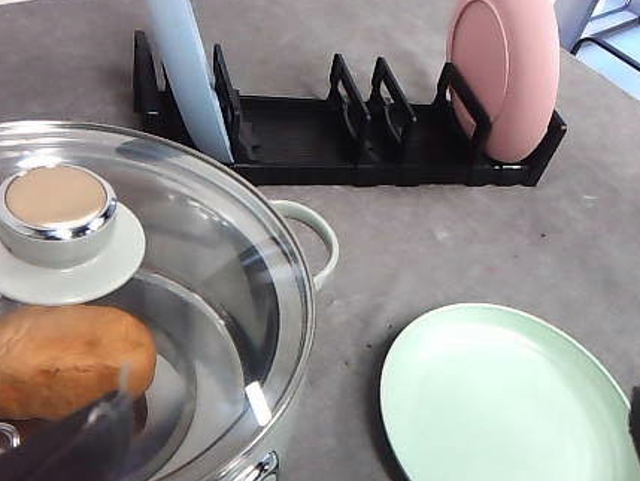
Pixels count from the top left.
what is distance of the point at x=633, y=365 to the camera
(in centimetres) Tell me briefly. Relative to the camera, the point at x=633, y=365 sits at a depth of 56.6 centimetres.
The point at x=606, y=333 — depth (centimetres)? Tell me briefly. Seen from the camera, the point at x=606, y=333 lies at a depth of 58.7 centimetres.
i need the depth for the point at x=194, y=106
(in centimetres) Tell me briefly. Looking through the camera, the point at x=194, y=106 is about 51.6 centimetres away.
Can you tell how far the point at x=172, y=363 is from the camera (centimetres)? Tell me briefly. The distance between the lens and the point at x=172, y=363 is 44.7 centimetres.
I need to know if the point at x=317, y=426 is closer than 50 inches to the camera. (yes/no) Yes.
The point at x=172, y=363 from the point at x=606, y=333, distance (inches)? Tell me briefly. The distance separating the point at x=172, y=363 and the point at x=606, y=333 is roughly 14.9 inches.
